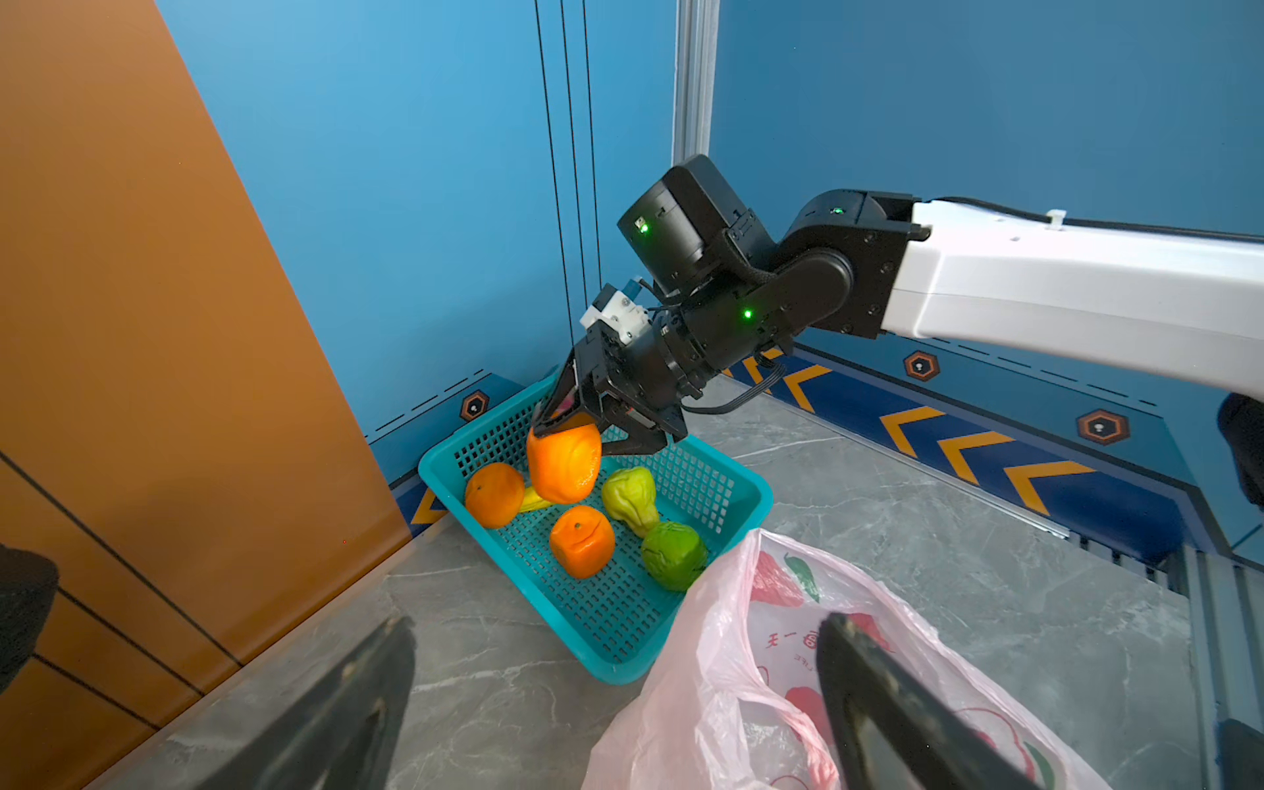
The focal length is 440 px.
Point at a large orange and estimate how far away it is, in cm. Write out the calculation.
Pixel: (581, 538)
Opposite edges: (560, 518), (606, 564)
Size in the image = √((606 - 560)² + (564 - 518)²) = 65 px
Actual size ≈ 7.3 cm
Depth = focal length · actual size / size in the image = 440 · 7.3 / 65 = 49.4 cm
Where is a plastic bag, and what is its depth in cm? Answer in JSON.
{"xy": [726, 722], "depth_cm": 22.0}
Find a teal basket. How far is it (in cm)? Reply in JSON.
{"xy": [612, 613], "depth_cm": 49.0}
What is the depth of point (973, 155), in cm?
50.9
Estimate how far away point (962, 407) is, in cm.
63.3
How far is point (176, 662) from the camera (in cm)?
43.8
